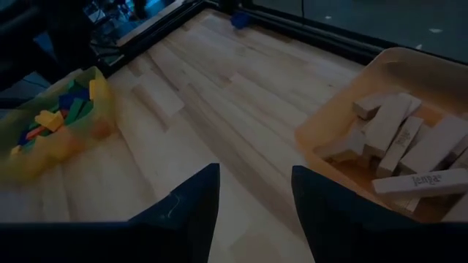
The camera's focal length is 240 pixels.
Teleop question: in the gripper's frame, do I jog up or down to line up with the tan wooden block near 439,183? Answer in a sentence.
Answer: For pointing at the tan wooden block near 439,183, the required vertical shift in the tool frame is down.
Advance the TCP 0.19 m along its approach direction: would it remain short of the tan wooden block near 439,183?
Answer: No
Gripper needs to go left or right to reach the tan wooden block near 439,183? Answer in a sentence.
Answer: The lateral correction needed for the tan wooden block near 439,183 is to the right.
